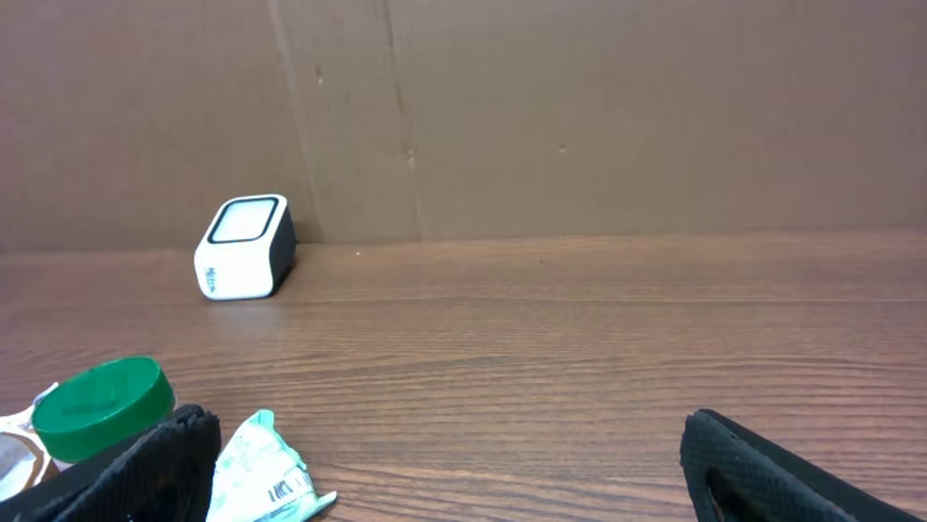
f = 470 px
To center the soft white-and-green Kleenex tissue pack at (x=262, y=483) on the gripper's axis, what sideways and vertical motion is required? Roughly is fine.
To line the gripper up with the soft white-and-green Kleenex tissue pack at (x=262, y=483) in its own frame, it should move 12 cm to the left and 16 cm down.
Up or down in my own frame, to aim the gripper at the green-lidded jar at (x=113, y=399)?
For pointing at the green-lidded jar at (x=113, y=399), the required vertical shift in the gripper frame is down.
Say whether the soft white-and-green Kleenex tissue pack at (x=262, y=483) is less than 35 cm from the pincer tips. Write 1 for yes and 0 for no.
1
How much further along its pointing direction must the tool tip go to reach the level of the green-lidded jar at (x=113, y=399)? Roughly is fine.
14 cm.
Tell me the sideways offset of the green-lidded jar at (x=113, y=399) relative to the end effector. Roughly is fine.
For the green-lidded jar at (x=113, y=399): 20 cm to the left.
